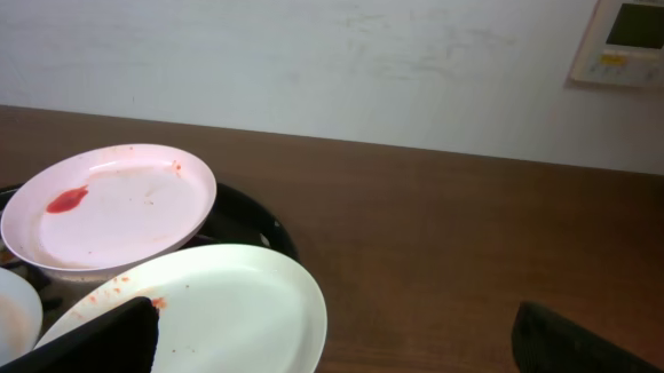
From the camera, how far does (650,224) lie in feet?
1.594

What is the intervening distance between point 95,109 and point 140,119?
0.076m

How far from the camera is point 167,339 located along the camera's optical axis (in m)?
0.263

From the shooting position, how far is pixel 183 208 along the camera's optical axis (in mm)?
385

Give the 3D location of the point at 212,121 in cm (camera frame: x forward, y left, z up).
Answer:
(62.7, 20.2, 10.9)

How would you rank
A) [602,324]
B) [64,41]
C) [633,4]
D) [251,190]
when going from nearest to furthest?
[602,324] → [251,190] → [633,4] → [64,41]

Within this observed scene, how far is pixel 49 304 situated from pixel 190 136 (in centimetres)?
34.6

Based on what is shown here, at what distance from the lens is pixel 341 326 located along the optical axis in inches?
11.82

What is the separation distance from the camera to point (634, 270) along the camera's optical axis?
0.398 meters

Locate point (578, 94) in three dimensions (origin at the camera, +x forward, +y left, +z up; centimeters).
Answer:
(57.6, -38.9, 14.5)

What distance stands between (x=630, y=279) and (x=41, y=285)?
1.824 ft

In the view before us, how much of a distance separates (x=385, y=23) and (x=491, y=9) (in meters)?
0.152

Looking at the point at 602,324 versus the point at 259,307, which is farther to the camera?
the point at 602,324

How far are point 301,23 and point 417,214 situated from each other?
325 mm

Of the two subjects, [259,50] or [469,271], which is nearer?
[469,271]

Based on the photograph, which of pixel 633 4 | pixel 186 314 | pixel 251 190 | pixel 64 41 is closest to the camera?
pixel 186 314

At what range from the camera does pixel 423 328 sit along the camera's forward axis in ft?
1.006

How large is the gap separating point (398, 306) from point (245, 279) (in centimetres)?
13.4

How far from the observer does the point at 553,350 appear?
78 millimetres

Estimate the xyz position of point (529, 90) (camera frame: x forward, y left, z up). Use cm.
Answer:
(57.7, -31.1, 15.0)

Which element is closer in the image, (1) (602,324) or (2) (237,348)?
(2) (237,348)

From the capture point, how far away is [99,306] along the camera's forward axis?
27.7 cm

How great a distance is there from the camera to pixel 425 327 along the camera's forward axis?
0.307 meters
